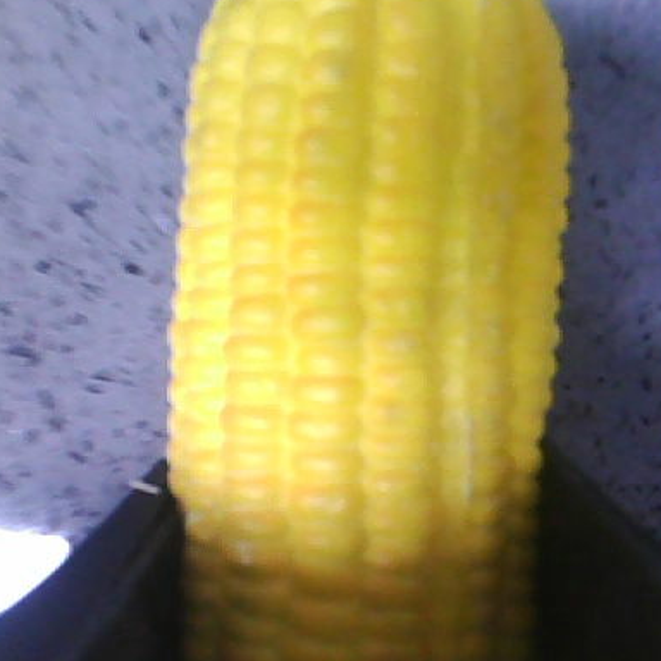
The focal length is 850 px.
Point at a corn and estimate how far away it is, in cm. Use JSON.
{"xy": [362, 339], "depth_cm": 9.0}
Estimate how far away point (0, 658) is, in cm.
6.6
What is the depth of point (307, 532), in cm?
8.9
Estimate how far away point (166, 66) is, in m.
0.161
